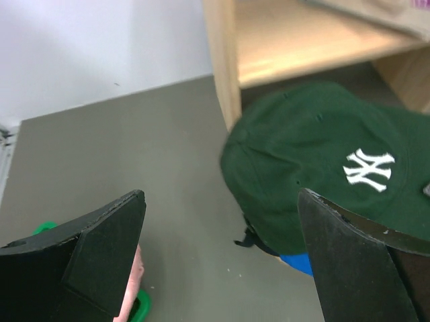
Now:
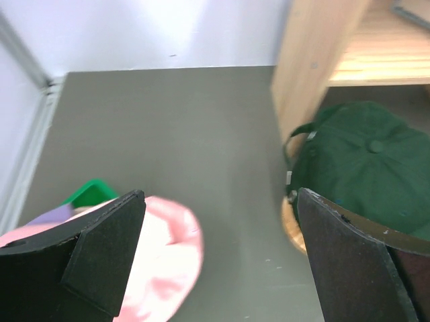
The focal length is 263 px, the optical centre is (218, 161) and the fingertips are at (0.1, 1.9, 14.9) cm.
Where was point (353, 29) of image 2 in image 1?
[232, 30]
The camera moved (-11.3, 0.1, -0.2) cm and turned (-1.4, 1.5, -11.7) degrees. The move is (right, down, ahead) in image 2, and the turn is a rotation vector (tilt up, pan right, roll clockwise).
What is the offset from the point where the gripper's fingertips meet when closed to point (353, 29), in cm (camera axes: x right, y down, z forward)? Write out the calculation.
In image 1: (232, 30)
Lens distortion: small
Corrected for the turn = (232, 30) rotated by (1.4, -1.5, 11.7) degrees = (252, 27)
Shift in x = 252 − 353 = -101 px
Pixels from centre = 252 − 218 = 34 px
Depth = (focal length × move right − pixels from centre × move ahead) / shift = (263 × (-11.3) − 34 × (-0.2)) / (-101) = (-2971.9 − (-6.8)) / (-101) = -2965.1 / (-101) = 29.4 cm
Right of the camera ≈ 15.3 cm
Down from the camera ≈ -15.0 cm
Offset = (right, down, depth) − fingertips = (15.3, -15.0, 29.4) − (0.1, 1.9, 14.9) = (15.2, -16.9, 14.5) cm
Is that point where the fingertips would close? no
